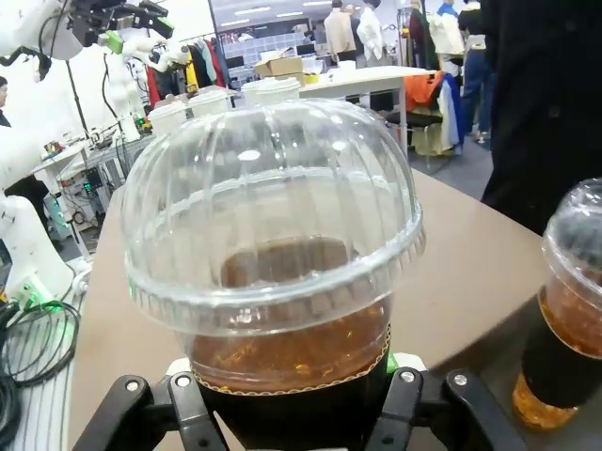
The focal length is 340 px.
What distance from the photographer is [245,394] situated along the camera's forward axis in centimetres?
8.6

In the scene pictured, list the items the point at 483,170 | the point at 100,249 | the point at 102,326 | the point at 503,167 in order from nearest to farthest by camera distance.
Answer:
1. the point at 102,326
2. the point at 503,167
3. the point at 100,249
4. the point at 483,170

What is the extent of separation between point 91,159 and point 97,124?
0.326 meters

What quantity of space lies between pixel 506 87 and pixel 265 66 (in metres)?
1.595

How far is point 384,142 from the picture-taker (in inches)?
3.49

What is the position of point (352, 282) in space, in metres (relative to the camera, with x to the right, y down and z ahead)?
(0.012, 0.011, 0.078)

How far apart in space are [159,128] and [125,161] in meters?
1.697

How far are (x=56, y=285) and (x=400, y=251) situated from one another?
821 millimetres

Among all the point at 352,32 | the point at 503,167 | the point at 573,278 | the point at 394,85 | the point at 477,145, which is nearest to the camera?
the point at 573,278

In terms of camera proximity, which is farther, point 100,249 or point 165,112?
point 165,112

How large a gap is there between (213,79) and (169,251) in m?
4.311

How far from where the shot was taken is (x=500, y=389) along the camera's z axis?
220mm

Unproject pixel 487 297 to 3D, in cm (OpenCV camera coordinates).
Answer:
(19.2, 6.5, 31.2)

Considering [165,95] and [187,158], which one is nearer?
[187,158]

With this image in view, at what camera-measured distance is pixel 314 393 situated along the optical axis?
0.285 ft

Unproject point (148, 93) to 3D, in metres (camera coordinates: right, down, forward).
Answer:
(-1.898, -1.736, 3.667)

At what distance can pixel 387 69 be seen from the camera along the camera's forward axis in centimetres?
223.6

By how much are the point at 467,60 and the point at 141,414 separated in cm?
387.9

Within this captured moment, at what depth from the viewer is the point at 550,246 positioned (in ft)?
0.461

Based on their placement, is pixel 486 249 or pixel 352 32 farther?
pixel 352 32

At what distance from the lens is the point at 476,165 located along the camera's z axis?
106.39 inches

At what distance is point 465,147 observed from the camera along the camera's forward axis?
10.223ft

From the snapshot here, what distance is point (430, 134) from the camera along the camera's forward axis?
2849mm
